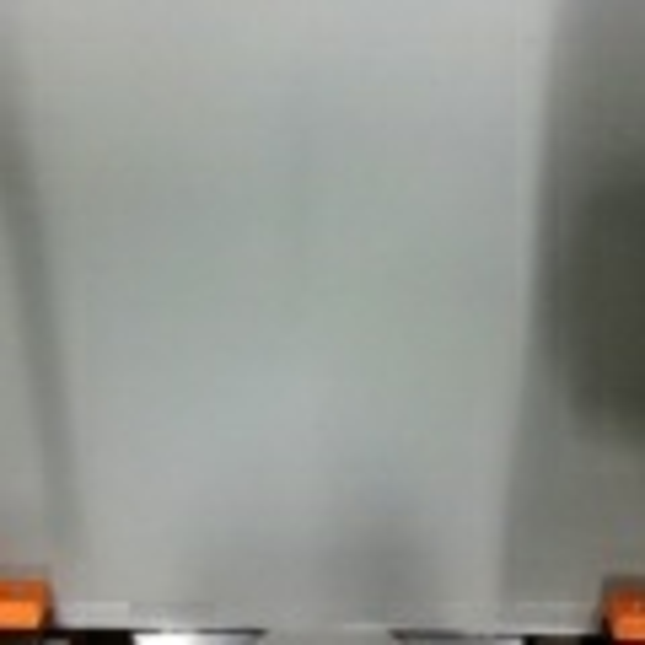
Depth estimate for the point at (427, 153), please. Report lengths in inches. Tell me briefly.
The z-distance from the camera to the point at (427, 153) is 12.0 in.

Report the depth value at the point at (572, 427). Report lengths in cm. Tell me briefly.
Relative to the camera, the point at (572, 427) sits at a depth of 35.0 cm.

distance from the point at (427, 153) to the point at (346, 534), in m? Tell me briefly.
Measured point to point, the point at (427, 153) and the point at (346, 534) are 0.177 m apart.

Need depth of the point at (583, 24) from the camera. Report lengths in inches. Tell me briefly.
In this image, the depth of the point at (583, 24) is roughly 11.5 in.

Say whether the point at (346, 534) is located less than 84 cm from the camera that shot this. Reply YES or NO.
YES

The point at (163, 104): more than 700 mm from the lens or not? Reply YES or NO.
NO

